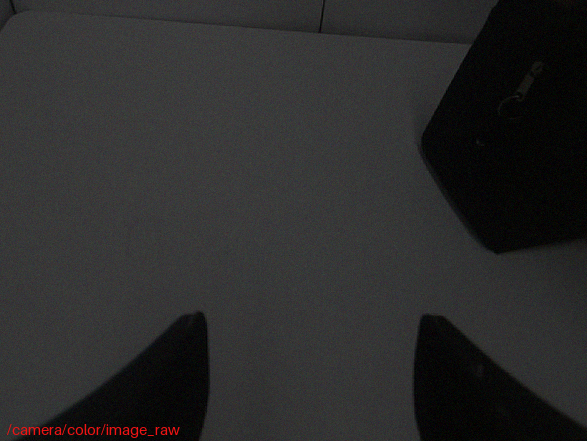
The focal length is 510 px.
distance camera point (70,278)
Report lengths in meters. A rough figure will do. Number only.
0.43

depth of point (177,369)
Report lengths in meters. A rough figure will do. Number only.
0.09

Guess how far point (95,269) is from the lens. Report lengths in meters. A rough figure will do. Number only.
0.43

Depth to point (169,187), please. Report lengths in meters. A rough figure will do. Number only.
0.50

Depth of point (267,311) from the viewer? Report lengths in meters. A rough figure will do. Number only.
0.42

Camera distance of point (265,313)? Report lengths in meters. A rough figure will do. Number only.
0.41

